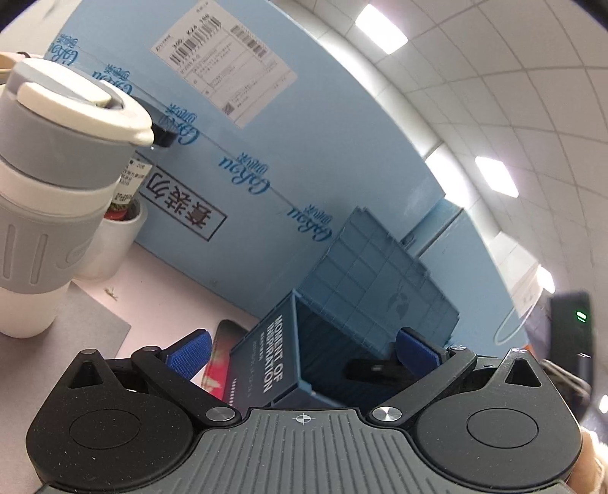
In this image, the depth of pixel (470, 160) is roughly 337 centimeters.
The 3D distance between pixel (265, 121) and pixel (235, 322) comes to 21 centimeters.
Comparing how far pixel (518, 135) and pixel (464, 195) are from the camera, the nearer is pixel (518, 135).
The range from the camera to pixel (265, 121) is 23 centimeters.
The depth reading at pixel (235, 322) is 31 centimeters.
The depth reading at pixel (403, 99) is 337 centimeters.
